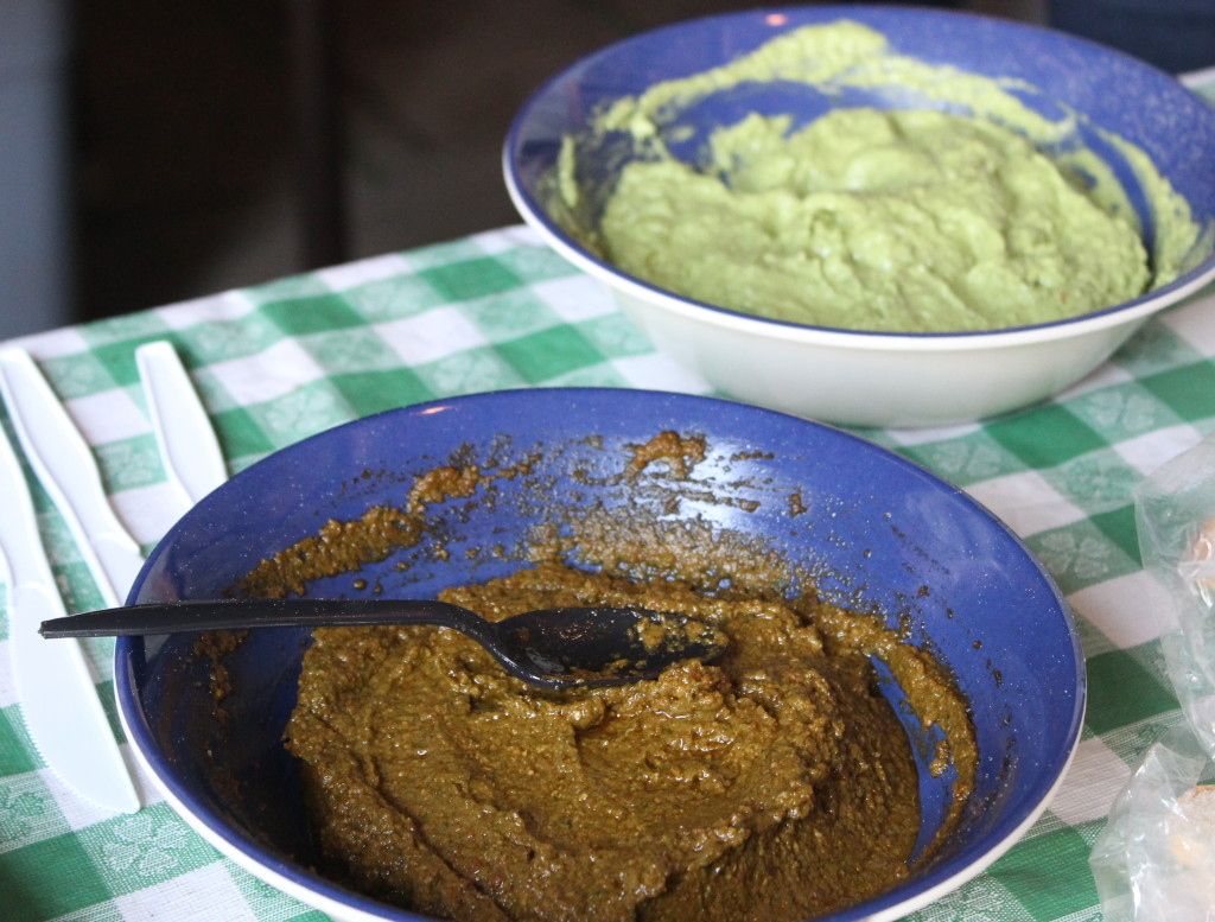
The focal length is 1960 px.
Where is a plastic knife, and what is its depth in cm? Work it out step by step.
Location: (180, 423)
Opposite edges: (152, 343), (204, 495)
Span in the image = sqrt((204 - 152)**2 + (495 - 343)**2) = 161 px
Real span ~ 4.6 cm
Distance from the camera = focal length * real span / span in the image = 1960 * 4.6 / 161 = 56.0 cm
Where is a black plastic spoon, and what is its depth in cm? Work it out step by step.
Location: (507, 642)
Opposite edges: (45, 622), (725, 647)
Span in the image = sqrt((725 - 45)**2 + (647 - 622)**2) = 680 px
Real span ~ 16.1 cm
Distance from the camera = focal length * real span / span in the image = 1960 * 16.1 / 680 = 46.4 cm
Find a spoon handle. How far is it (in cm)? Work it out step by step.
Location: (255, 616)
Opposite edges: (44, 623), (470, 612)
Span in the image = sqrt((470 - 44)**2 + (623 - 612)**2) = 426 px
Real span ~ 9.3 cm
Distance from the camera = focal length * real span / span in the image = 1960 * 9.3 / 426 = 42.8 cm
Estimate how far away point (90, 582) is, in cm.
50.7
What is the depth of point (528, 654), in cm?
46.0
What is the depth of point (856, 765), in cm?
44.1
